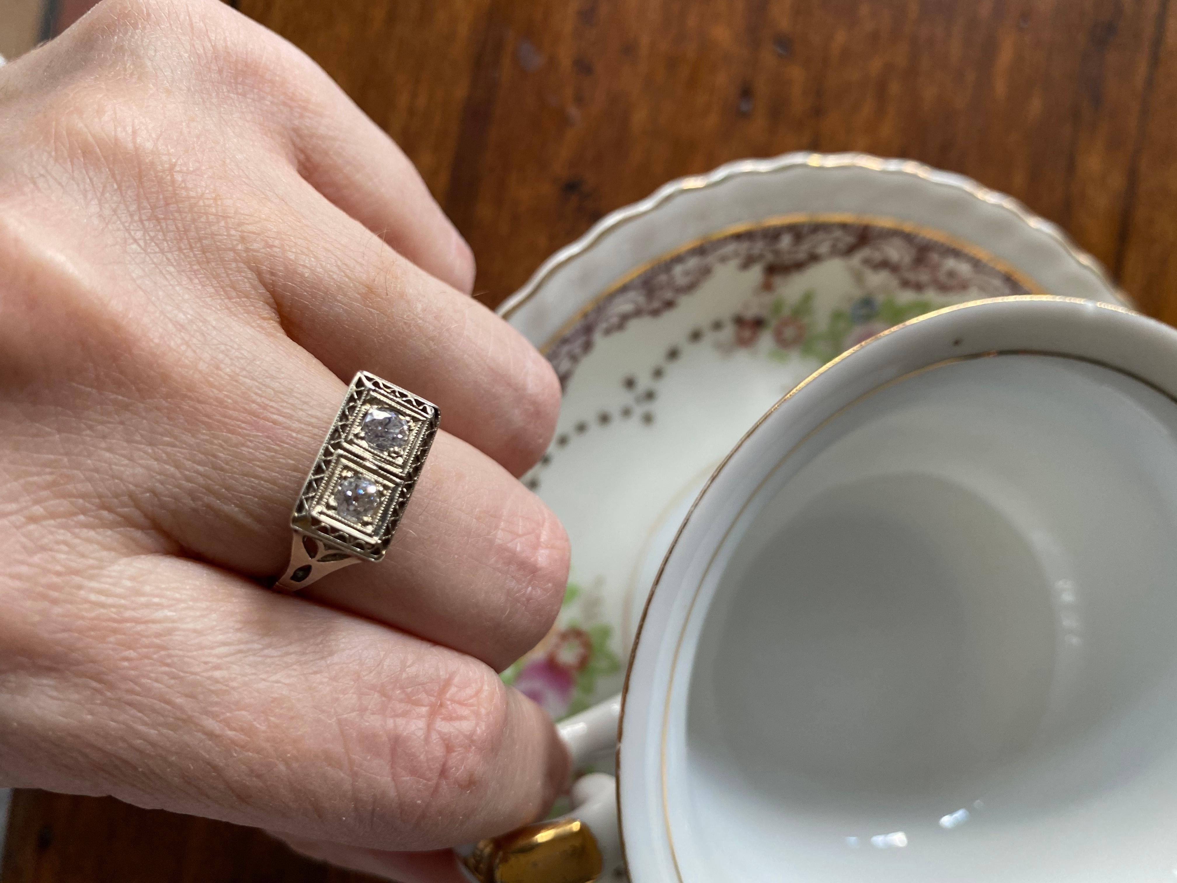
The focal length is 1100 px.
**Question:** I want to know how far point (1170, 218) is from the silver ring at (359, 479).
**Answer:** about 14.3 cm

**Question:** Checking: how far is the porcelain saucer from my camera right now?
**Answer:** about 16.7 cm

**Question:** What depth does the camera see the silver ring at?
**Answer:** about 11.3 cm

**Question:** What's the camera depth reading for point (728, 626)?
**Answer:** about 13.7 cm

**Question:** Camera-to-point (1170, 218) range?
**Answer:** about 18.1 cm

